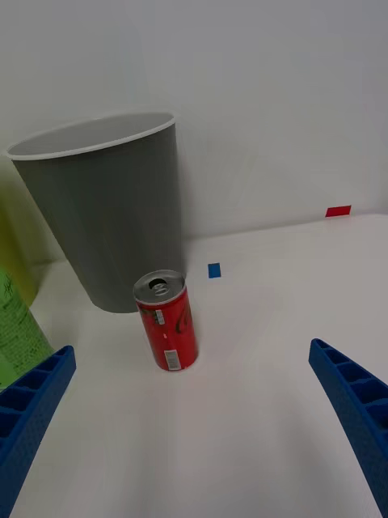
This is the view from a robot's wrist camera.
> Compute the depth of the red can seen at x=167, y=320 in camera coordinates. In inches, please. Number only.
11.9
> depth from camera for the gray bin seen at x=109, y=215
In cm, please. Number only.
34.8
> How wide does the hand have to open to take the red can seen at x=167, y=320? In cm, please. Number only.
4.9
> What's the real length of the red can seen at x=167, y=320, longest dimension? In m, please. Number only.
0.111
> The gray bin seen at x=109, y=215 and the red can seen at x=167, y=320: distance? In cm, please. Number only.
13.4
